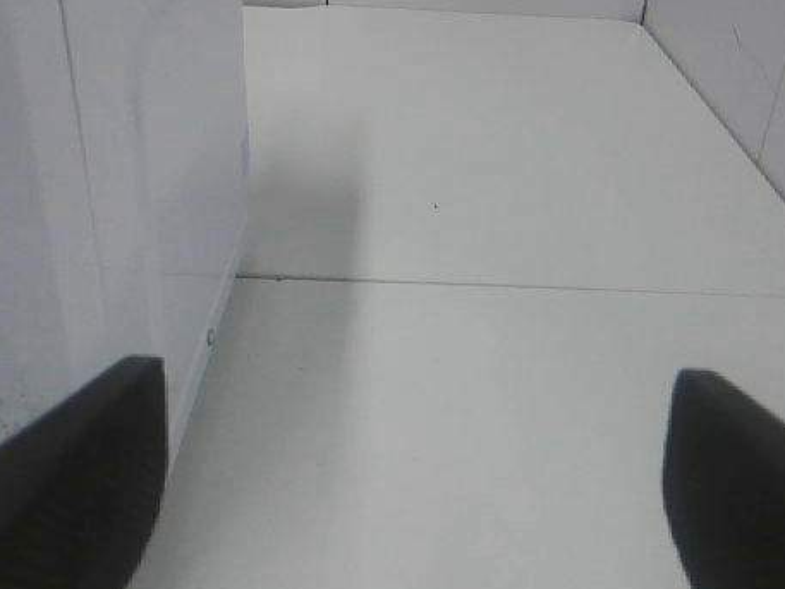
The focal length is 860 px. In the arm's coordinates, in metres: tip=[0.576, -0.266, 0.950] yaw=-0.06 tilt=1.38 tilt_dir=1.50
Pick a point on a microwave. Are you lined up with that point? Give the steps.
Microwave: pixel (48, 163)
Spot straight below the gripper: below the image
Error right in the image ≈ -0.095 m
Error up in the image ≈ 0.113 m
Image right, in the arm's axes = (cos(yaw), sin(yaw)) = (cos(-0.06), sin(-0.06)) = (0.998, -0.060)
Image up, in the arm's axes = (-sin(yaw), cos(yaw)) = (0.060, 0.998)
Move = error right × image right + error up × image up = -0.095 × (0.998, -0.060) + 0.113 × (0.060, 0.998) = (-0.088, 0.118) m
Target = tip + move = (0.576, -0.266) + (-0.088, 0.118) = (0.488, -0.148) m
Length of the move = √((-0.088)² + 0.118²) = 0.147 m
Lined up (within 0.02 m)? 0.147 ≥ 0.02, so no
